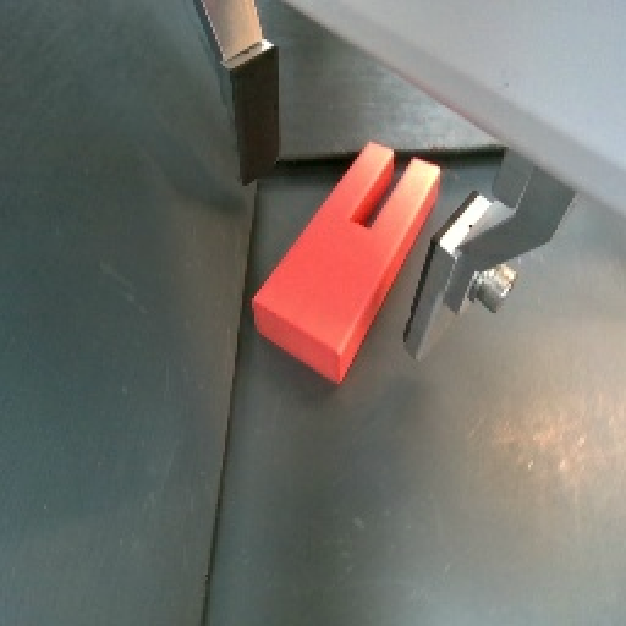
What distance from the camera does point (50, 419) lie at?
8.8 centimetres

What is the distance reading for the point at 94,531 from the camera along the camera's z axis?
87 millimetres

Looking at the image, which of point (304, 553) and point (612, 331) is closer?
point (304, 553)

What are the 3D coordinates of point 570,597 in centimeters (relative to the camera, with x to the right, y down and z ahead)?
(7.3, 5.9, 10.5)

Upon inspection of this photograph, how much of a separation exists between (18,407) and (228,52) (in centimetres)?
11.4

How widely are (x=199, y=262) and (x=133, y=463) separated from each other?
0.207ft

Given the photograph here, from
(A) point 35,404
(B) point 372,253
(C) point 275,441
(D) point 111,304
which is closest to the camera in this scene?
(A) point 35,404

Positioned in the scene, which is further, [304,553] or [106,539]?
[304,553]

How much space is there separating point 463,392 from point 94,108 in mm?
151

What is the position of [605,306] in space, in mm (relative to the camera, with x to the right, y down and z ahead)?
(125, -3, 158)

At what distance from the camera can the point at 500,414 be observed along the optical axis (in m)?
0.14

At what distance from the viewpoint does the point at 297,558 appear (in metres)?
0.11

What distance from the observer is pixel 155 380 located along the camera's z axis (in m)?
0.11

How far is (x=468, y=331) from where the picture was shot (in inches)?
6.07

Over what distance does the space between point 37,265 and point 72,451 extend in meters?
0.04

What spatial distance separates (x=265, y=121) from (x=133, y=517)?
0.12m

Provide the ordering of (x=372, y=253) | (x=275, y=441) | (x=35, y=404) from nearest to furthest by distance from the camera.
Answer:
(x=35, y=404) < (x=275, y=441) < (x=372, y=253)

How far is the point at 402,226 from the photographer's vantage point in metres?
0.17

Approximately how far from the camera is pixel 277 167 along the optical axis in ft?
0.72

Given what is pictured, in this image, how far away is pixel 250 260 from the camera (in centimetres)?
18.1

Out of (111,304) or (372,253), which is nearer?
(111,304)

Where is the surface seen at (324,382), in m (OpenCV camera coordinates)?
(0.007, 0.019, 0.144)

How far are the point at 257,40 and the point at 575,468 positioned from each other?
0.16m
